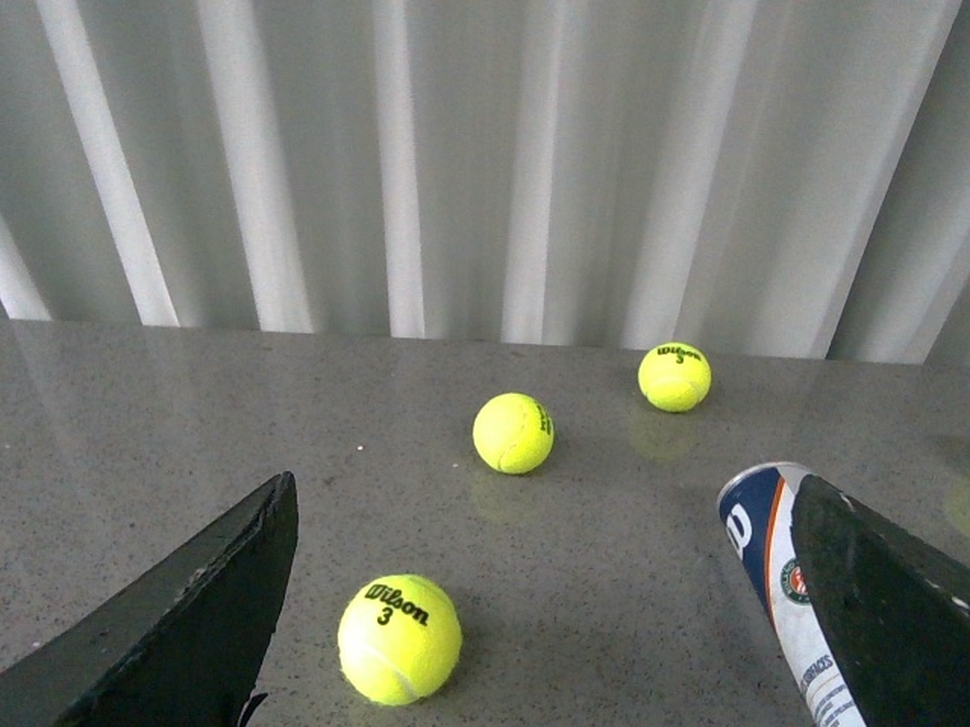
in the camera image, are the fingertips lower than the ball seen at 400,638 no
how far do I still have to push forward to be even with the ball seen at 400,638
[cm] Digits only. 12.4
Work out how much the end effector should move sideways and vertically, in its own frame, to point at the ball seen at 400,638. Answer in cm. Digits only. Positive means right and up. [-5.2, -20.7]
